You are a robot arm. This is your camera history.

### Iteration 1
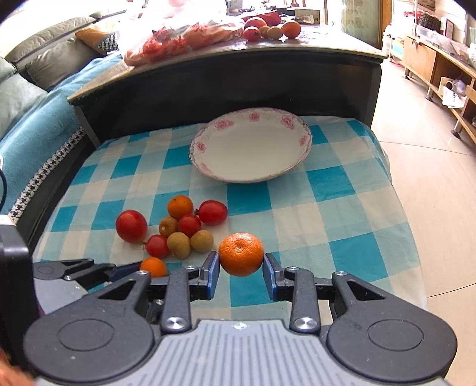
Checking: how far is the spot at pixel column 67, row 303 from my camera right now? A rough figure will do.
5 inches

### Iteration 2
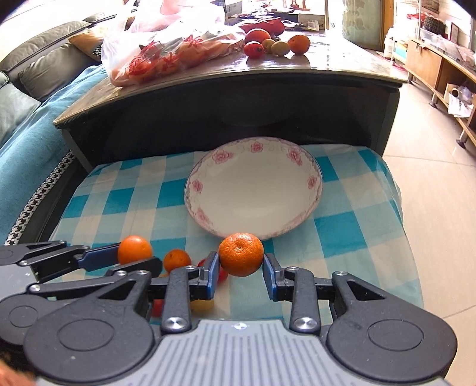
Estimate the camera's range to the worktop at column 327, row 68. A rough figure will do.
9 inches
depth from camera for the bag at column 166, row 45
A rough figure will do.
10 inches
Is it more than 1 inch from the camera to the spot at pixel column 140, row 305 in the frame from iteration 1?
yes
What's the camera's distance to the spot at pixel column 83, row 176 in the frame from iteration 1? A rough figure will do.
15 inches

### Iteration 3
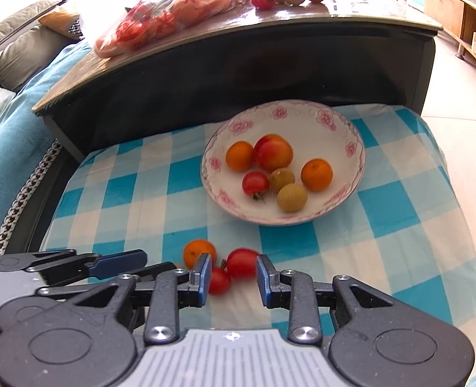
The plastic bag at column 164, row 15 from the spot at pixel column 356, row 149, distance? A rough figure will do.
11 inches
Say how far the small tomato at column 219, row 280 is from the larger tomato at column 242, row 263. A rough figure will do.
1 inch
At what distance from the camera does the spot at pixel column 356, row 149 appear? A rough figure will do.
9 inches
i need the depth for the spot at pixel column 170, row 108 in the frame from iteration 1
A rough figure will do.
15 inches

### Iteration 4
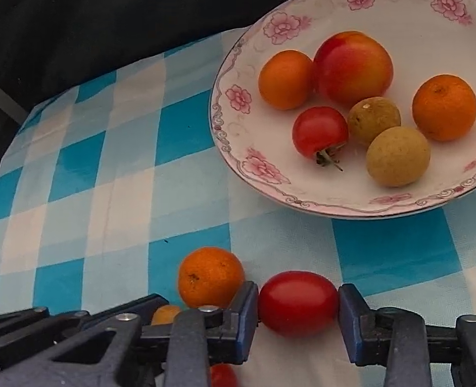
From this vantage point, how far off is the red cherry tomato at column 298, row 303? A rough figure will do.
5 inches

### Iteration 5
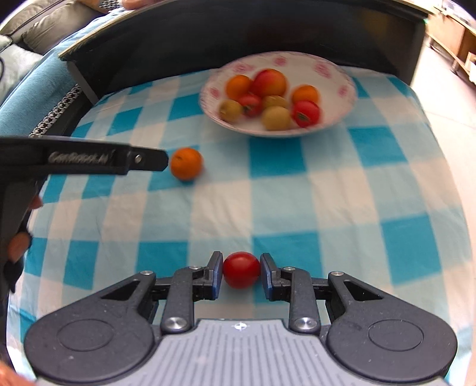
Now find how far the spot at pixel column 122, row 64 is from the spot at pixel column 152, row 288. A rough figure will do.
16 inches
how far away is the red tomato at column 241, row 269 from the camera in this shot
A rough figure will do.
5 inches

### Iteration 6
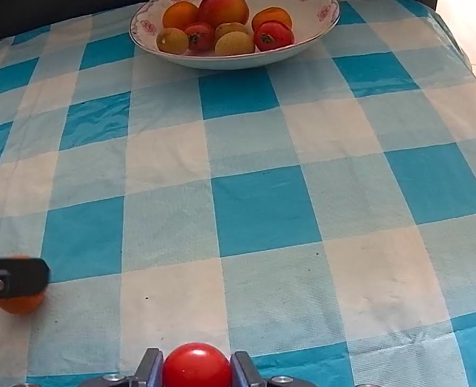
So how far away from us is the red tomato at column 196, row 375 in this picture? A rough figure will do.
5 inches
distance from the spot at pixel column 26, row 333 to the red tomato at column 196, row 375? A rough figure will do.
5 inches
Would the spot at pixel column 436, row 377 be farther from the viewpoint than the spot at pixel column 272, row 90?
no
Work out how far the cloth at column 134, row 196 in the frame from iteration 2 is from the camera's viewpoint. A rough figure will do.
14 inches
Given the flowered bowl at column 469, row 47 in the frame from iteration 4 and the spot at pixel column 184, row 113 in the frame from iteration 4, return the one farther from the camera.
the spot at pixel column 184, row 113 in the frame from iteration 4
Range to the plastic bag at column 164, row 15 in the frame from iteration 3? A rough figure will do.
10 inches
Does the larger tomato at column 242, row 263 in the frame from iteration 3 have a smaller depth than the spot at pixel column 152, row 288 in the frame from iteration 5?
no
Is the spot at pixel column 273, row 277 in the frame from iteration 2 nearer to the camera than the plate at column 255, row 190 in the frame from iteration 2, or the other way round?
the spot at pixel column 273, row 277 in the frame from iteration 2
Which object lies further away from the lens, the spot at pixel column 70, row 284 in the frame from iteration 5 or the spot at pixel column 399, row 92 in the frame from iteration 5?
the spot at pixel column 399, row 92 in the frame from iteration 5
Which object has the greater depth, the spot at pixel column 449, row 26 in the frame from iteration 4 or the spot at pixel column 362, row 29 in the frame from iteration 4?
the spot at pixel column 362, row 29 in the frame from iteration 4
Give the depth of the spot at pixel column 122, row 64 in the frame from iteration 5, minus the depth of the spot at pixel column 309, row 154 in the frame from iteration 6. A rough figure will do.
2 inches
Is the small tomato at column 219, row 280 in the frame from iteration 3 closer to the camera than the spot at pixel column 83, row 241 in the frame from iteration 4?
yes
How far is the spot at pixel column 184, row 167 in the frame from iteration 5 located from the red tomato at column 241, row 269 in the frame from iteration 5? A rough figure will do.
5 inches
